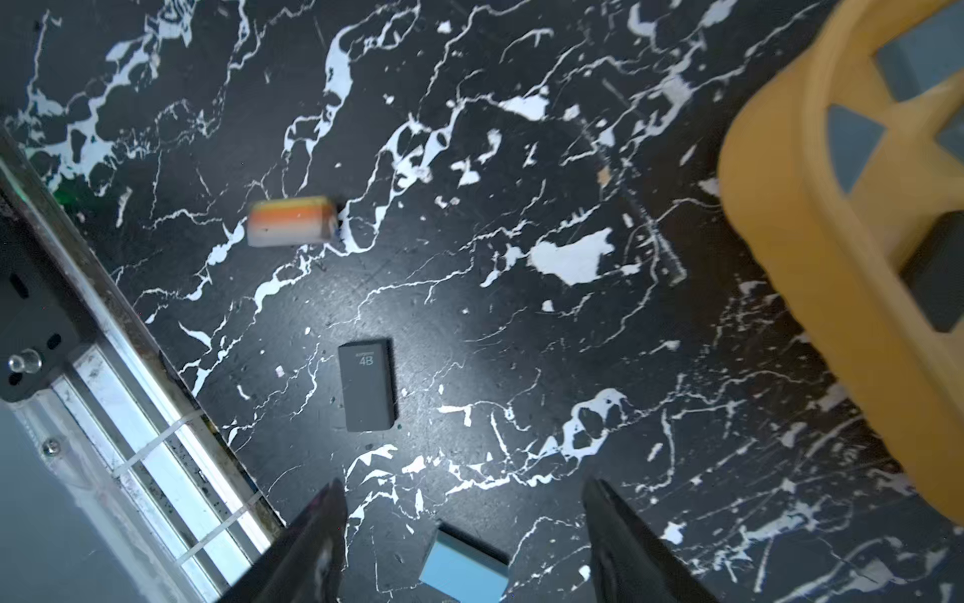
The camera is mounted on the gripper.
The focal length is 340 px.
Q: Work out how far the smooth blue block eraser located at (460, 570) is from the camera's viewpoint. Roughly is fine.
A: Approximately 18 cm
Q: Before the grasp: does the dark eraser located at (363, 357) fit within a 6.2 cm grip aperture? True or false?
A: True
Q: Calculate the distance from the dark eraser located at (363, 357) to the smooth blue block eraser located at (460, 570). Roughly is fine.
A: Approximately 12 cm
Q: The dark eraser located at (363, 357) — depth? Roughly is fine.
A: Approximately 18 cm
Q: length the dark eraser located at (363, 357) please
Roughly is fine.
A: Approximately 4 cm
